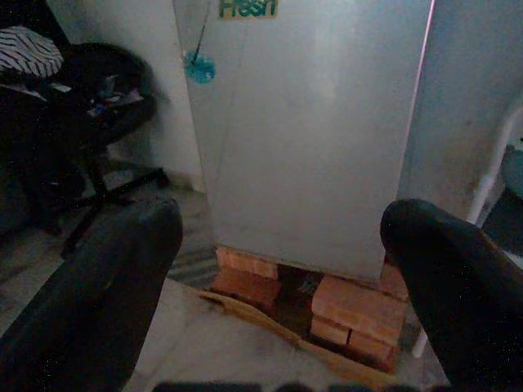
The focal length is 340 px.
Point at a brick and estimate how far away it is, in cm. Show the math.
Location: (324, 328)
Edge pixels: (311, 323), (347, 338)
Apparent size = sqrt((347 - 311)**2 + (338 - 323)**2) = 39 px
Actual size ~ 9.4 cm
Distance from the camera = focal length * actual size / apparent size = 340 * 9.4 / 39 = 81.9 cm
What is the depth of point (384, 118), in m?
0.60
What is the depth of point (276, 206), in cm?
82.7
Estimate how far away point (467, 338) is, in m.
0.07
